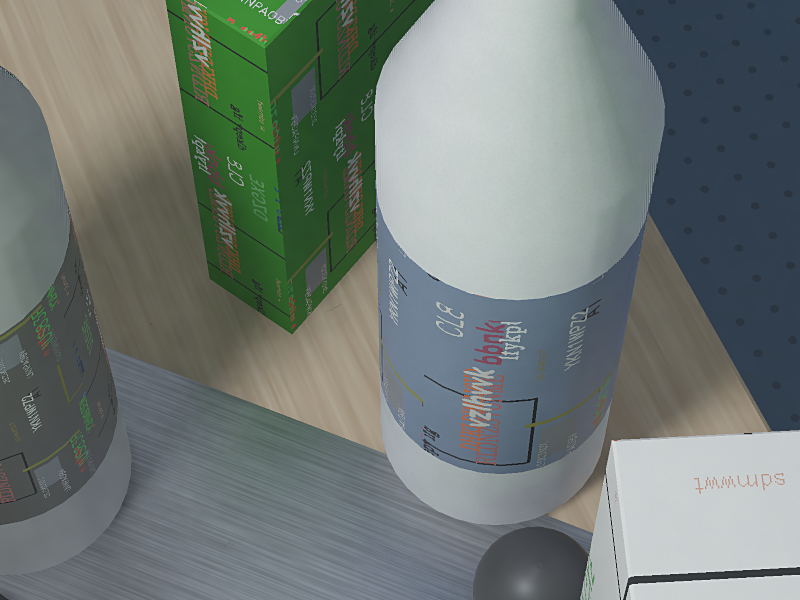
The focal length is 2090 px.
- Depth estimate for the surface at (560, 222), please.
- 529 millimetres
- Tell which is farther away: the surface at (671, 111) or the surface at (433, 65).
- the surface at (671, 111)
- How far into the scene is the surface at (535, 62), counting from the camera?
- 500 millimetres
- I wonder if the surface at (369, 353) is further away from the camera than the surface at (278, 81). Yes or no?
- yes
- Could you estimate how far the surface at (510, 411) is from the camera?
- 618 millimetres
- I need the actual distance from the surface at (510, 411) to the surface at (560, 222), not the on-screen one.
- 104 millimetres
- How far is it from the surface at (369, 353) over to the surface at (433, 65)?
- 223 millimetres
